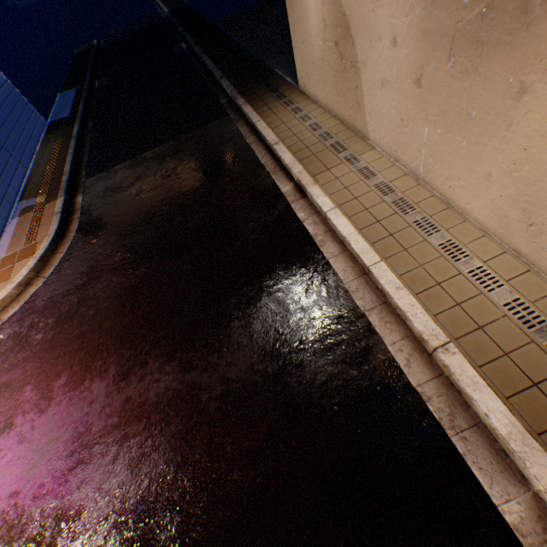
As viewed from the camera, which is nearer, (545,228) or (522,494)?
(522,494)

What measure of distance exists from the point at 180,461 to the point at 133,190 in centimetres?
662

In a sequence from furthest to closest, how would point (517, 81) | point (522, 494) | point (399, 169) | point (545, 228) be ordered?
point (399, 169) > point (545, 228) > point (517, 81) > point (522, 494)

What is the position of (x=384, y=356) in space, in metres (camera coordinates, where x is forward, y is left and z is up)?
(3.49, -1.41, -1.06)

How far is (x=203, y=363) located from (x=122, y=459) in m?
1.52

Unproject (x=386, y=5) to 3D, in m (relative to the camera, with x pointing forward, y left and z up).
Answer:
(3.77, -1.56, 3.70)

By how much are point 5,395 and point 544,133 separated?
26.9 ft

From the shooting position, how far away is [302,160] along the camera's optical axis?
19.4 feet

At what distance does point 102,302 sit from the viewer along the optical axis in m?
5.29

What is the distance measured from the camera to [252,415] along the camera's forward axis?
3480mm

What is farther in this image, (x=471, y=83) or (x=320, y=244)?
(x=320, y=244)

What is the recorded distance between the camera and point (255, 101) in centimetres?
811

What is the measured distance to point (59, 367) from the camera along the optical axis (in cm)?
466

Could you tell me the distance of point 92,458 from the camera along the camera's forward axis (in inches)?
145

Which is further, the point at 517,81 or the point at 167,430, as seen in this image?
the point at 167,430

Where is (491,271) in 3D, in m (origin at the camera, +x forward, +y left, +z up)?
(3.54, -2.83, 0.03)

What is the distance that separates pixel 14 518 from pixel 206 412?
2.75 metres

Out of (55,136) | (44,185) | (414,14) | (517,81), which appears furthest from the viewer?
(55,136)

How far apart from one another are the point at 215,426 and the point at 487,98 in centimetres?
504

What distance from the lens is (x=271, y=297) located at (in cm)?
441

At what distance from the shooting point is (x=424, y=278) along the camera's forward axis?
3.72m

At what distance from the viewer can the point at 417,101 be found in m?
4.00

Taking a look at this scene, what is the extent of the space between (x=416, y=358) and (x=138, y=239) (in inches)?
229
